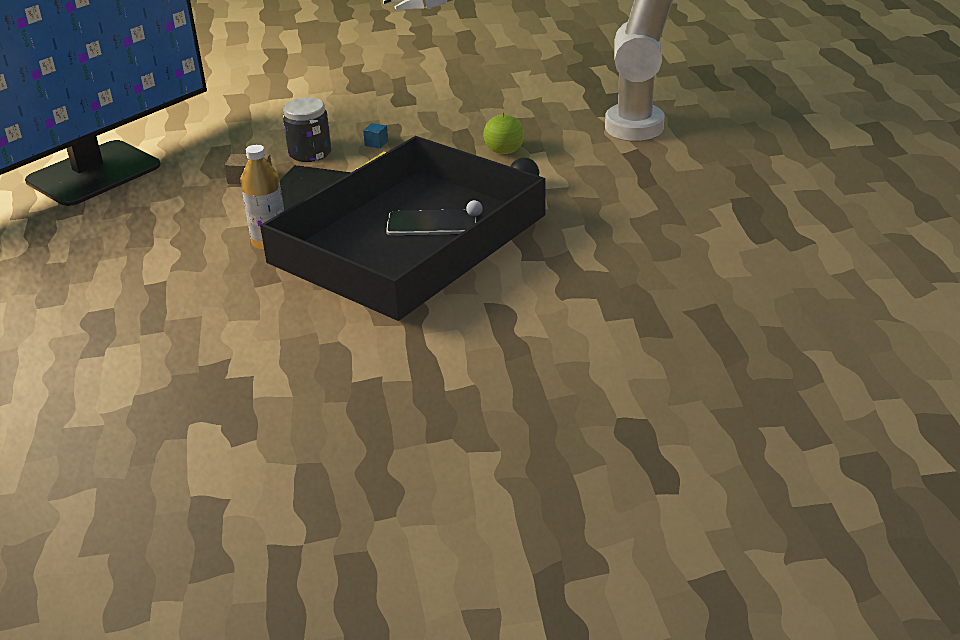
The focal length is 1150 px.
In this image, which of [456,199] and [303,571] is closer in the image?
[303,571]

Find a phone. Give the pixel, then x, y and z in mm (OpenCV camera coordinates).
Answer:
(429, 222), at (-89, -172, 2026)

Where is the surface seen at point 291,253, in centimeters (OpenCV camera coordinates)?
(-31.2, -11.0, 189.6)

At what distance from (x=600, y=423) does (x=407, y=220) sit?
626 mm

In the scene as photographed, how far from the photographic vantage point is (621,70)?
2200 millimetres

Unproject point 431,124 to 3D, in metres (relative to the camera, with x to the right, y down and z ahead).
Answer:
(-0.100, -0.405, 2.374)

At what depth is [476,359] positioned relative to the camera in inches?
67.45

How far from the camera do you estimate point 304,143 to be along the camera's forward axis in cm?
222.6

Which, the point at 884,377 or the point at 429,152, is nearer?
the point at 884,377

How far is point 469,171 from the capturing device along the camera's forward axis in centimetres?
211.3

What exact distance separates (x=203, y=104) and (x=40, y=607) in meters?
1.405

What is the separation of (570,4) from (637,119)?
2.501 feet

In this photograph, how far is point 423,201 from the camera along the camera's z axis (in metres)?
2.105

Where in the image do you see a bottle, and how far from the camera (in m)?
(260,192), 1.929 m

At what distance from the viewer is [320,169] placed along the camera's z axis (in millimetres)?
2181

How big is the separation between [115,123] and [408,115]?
1.935 feet

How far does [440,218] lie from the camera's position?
203.6cm

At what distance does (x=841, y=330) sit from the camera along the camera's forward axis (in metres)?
1.739

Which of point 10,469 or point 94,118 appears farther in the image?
point 94,118
